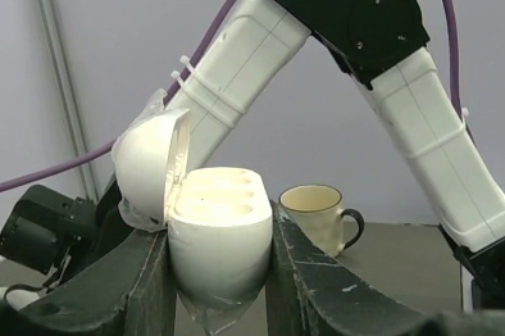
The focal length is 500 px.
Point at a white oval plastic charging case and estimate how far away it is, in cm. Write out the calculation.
Position in the image: (213, 208)
Endpoints: (151, 118), (256, 293)
Apparent size = √((256 − 151)² + (293 − 118)²) = 204 px
Physical size ≈ 4.7 cm
Depth = focal length × physical size / apparent size = 500 × 4.7 / 204 = 11.5 cm
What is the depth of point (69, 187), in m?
1.058
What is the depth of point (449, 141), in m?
0.414
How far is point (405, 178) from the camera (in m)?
0.823
